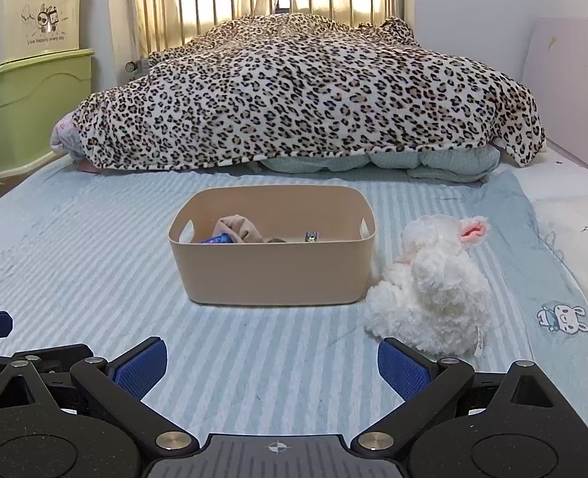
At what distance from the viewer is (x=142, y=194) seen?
2.823 feet

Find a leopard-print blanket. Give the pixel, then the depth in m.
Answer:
(307, 91), 0.812 m

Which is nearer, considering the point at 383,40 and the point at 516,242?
the point at 516,242

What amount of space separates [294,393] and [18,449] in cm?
35.9

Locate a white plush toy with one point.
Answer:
(430, 293)

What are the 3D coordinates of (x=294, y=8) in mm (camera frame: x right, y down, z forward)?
(18, -1413, 1752)

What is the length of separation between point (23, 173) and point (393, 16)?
171.3cm

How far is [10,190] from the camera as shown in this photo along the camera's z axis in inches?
39.89

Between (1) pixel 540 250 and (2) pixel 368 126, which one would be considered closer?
(1) pixel 540 250

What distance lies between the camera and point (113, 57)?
1380mm

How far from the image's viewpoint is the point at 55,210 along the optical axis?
781mm

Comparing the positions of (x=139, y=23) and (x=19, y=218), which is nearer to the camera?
(x=19, y=218)

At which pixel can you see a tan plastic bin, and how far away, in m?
(274, 275), 0.456 m

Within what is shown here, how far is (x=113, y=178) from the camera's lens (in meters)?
0.96

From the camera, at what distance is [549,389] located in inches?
2.55

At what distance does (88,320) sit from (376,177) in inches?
30.38

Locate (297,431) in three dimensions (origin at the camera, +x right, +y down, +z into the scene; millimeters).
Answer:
(5, 204, 324)

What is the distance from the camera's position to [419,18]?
1.18 metres

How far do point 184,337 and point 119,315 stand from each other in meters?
0.12

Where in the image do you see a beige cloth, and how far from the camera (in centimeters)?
(240,229), 57.2 centimeters

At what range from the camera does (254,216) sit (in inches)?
24.55
